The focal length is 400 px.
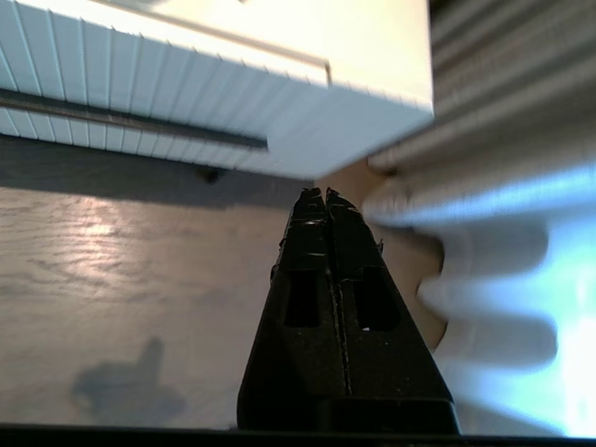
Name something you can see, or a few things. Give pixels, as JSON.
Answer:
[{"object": "pale curtain", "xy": [538, 217]}]

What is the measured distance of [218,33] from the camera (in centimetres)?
33.4

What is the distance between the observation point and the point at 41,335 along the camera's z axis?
59.7 cm

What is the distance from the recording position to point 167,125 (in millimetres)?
443

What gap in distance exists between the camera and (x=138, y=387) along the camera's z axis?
0.64m

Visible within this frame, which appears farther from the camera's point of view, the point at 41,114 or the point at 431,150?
the point at 431,150

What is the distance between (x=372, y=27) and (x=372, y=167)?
53.5cm

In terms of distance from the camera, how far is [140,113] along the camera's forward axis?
1.374ft

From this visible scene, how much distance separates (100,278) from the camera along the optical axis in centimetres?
64.7

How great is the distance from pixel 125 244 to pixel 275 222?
0.938 feet

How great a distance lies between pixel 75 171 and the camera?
0.66m

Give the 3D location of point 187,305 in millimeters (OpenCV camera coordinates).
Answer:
(-195, 145, 699)

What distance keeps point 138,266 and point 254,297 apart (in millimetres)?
217

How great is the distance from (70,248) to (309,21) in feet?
1.68

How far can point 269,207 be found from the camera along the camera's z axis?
0.81 metres

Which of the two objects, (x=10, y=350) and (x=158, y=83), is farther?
(x=10, y=350)

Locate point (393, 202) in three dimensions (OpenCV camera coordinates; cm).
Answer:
(19.9, -4.5, 84.6)

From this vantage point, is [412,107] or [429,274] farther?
[429,274]
